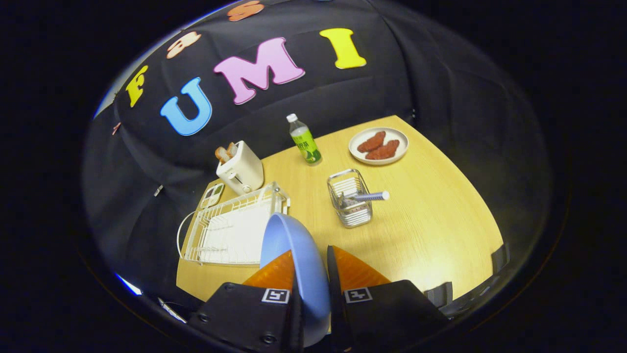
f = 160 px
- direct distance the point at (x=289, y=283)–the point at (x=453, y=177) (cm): 45.0
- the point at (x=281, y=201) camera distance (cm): 46.1
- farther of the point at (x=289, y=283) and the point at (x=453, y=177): point at (x=453, y=177)
